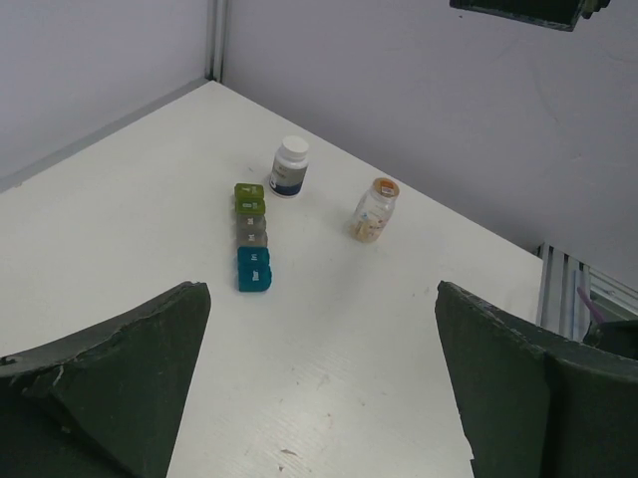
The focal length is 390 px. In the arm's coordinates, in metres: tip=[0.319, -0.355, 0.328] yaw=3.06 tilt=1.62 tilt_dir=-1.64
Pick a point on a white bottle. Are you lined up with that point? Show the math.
White bottle: pixel (286, 176)
Going straight down, the gripper lands at: (243, 471)
Offset right in the image ≈ 0.005 m
Offset up in the image ≈ 0.371 m
Image right, in the arm's axes = (cos(yaw), sin(yaw)) = (cos(3.06), sin(3.06)) = (-0.997, 0.082)
Image up, in the arm's axes = (-sin(yaw), cos(yaw)) = (-0.082, -0.997)
Move = offset right · image right + offset up · image up = 0.005 · (-0.997, 0.082) + 0.371 · (-0.082, -0.997) = (-0.035, -0.369) m
New position = tip + move = (0.319, -0.355) + (-0.035, -0.369) = (0.284, -0.724) m
Distance to move = √((-0.035)² + (-0.369)²) = 0.371 m
Lined up (within 0.02 m)? 0.371 ≥ 0.02, so no
